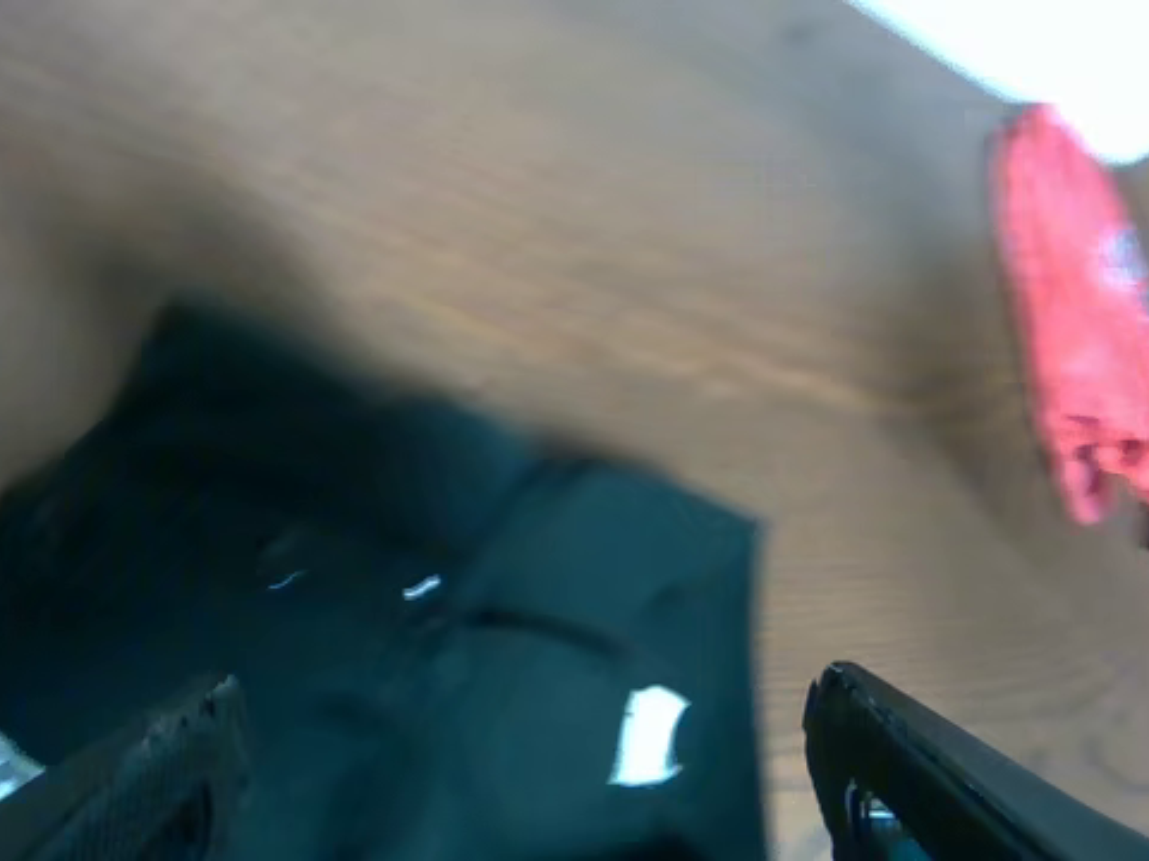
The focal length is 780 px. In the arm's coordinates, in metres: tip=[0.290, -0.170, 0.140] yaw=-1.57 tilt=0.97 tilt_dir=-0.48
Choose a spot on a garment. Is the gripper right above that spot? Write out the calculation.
Garment: pixel (458, 594)
Where the gripper would land: (216, 714)
Gap right in the image ≈ 0.065 m
Gap up in the image ≈ 0.038 m
Image right, in the arm's axes = (cos(yaw), sin(yaw)) = (cos(-1.57), sin(-1.57)) = (0.001, -1.000)
Image up, in the arm's axes = (-sin(yaw), cos(yaw)) = (1.000, 0.001)
Move = gap right × image right + gap up × image up = 0.065 × (0.001, -1.000) + 0.038 × (1.000, 0.001) = (0.038, -0.065) m
New position = tip + move = (0.290, -0.170) + (0.038, -0.065) = (0.328, -0.235) m
Distance to move = √(0.038² + (-0.065)²) = 0.075 m
Lined up (within 0.02 m)? 0.075 ≥ 0.02, so no
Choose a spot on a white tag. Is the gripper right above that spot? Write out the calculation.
White tag: pixel (654, 706)
Where the gripper would land: (216, 714)
Gap right in the image ≈ 0.143 m
Gap up in the image ≈ 0.006 m
Image right, in the arm's axes = (cos(yaw), sin(yaw)) = (cos(-1.57), sin(-1.57)) = (0.001, -1.000)
Image up, in the arm's axes = (-sin(yaw), cos(yaw)) = (1.000, 0.001)
Move = gap right × image right + gap up × image up = 0.143 × (0.001, -1.000) + 0.006 × (1.000, 0.001) = (0.006, -0.143) m
New position = tip + move = (0.290, -0.170) + (0.006, -0.143) = (0.296, -0.313) m
Distance to move = √(0.006² + (-0.143)²) = 0.143 m
Lined up (within 0.02 m)? 0.143 ≥ 0.02, so no
